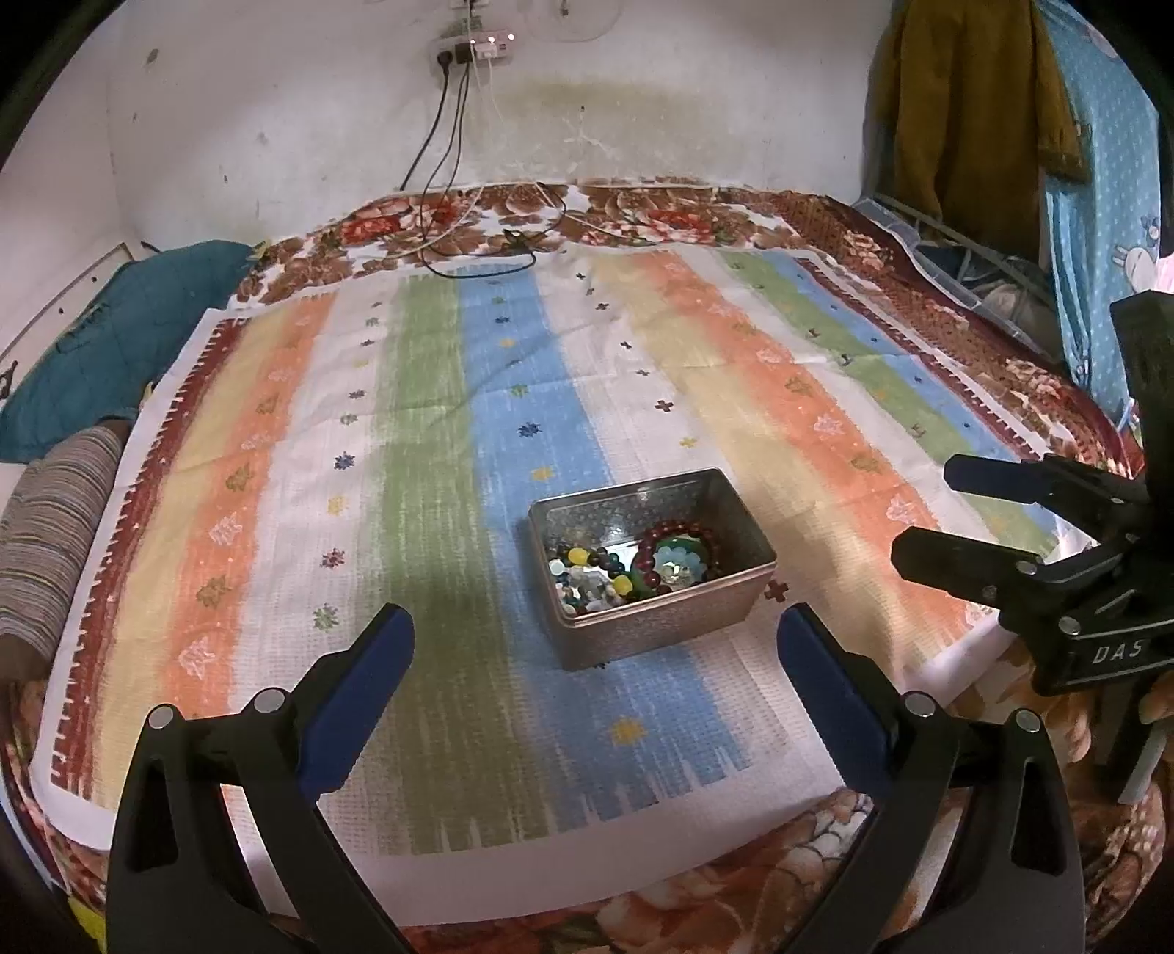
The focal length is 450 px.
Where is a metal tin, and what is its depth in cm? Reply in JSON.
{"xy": [609, 514], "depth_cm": 32.2}
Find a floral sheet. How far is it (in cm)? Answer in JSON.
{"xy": [340, 452], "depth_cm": 39.9}
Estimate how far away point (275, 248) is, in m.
0.734
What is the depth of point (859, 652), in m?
0.272
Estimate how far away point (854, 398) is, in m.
0.512
